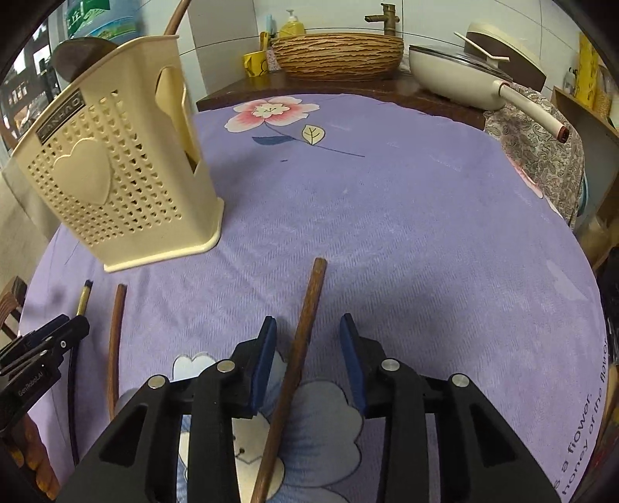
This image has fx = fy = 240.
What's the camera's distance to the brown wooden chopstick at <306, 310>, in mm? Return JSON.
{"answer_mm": 132}
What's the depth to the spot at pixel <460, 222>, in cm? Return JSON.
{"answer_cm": 15.7}
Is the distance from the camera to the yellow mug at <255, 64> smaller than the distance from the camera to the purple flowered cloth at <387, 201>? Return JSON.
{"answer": false}
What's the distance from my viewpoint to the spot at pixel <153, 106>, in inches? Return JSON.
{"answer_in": 3.2}
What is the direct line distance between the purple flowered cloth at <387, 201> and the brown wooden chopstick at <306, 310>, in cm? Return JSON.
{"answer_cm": 11.0}
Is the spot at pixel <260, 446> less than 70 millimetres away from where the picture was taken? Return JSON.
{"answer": false}
